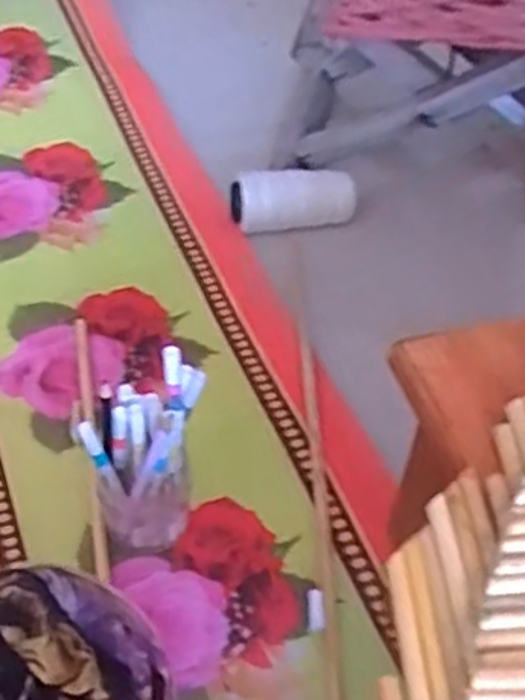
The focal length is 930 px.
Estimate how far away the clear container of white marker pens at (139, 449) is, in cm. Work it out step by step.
Edge pixels: (167, 345), (139, 552)
True size ~ 13.5 cm
Size in the image = sqrt((167 - 139)**2 + (552 - 345)**2) = 209 px
Depth = focal length * true size / size in the image = 930 * 13.5 / 209 = 60.1 cm
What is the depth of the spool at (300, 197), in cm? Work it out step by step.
Edge pixels: (230, 205), (357, 194)
True size ~ 12.0 cm
Size in the image = sqrt((357 - 230)**2 + (205 - 194)**2) = 127 px
Depth = focal length * true size / size in the image = 930 * 12.0 / 127 = 87.9 cm
